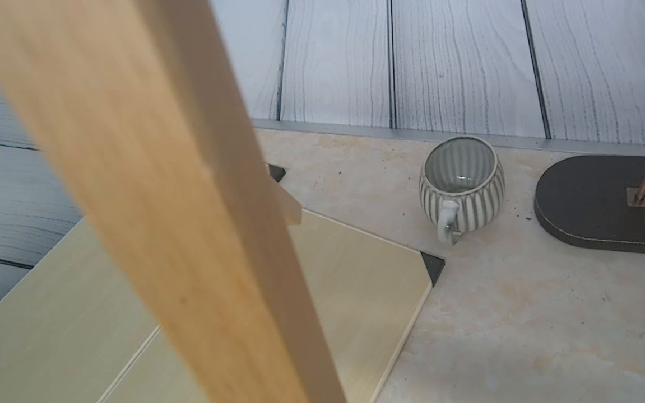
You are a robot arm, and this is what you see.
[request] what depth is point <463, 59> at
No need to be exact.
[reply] Roughly 491 millimeters
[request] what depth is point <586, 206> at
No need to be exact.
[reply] Roughly 380 millimeters
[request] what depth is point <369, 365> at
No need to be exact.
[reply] Roughly 382 millimeters
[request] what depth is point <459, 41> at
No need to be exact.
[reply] Roughly 480 millimeters
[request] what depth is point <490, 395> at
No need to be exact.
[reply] Roughly 321 millimeters
